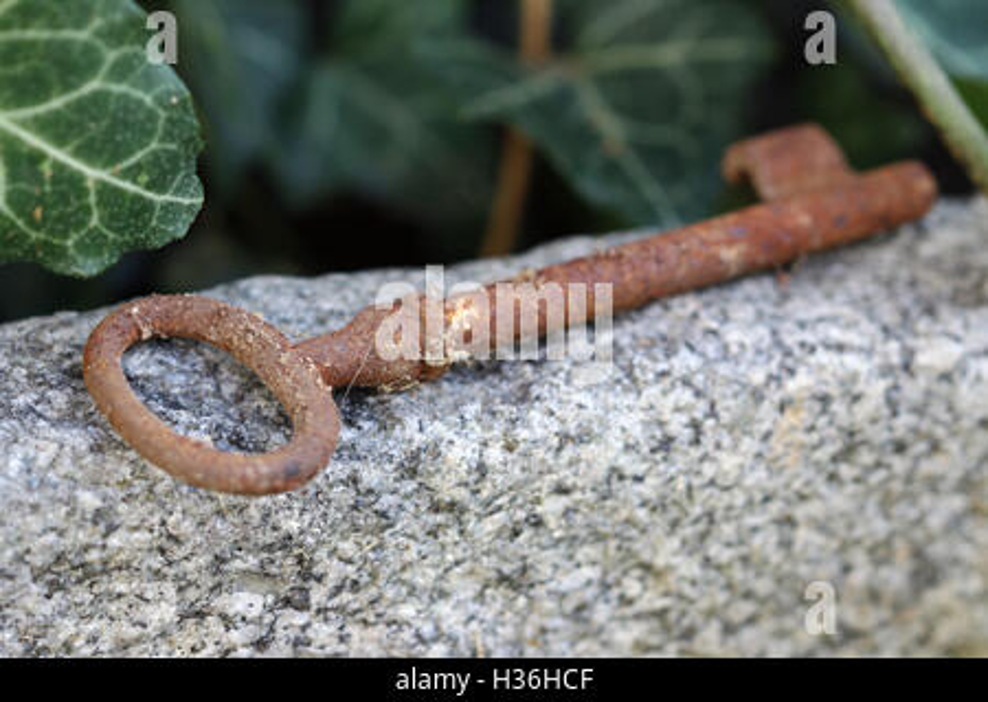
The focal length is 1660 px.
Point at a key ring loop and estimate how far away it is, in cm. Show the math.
Position in the image: (244, 349)
Edge pixels: (93, 334), (332, 453)
Size in pixels = √((332 - 93)² + (453 - 334)²) = 267 px
Real size ≈ 2.5 cm
Depth = focal length · real size / size in pixels = 1660 · 2.5 / 267 = 15.5 cm
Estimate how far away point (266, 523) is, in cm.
16.1
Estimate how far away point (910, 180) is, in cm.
19.9
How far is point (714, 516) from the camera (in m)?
0.181
